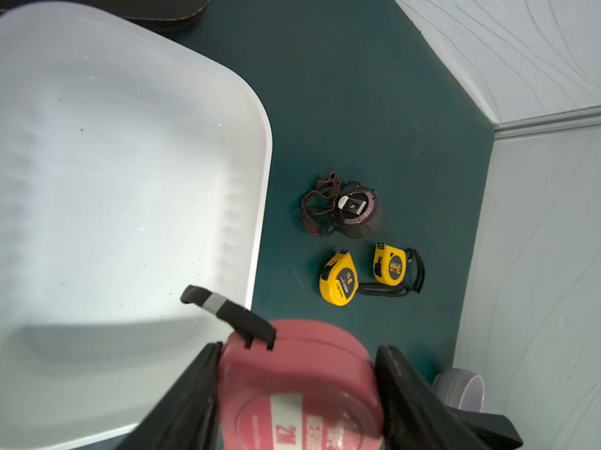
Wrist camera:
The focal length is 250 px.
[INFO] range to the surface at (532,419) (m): 0.479
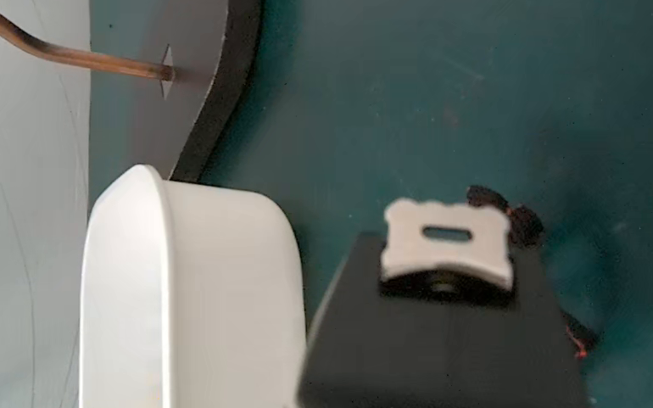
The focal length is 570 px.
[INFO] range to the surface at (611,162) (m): 0.139
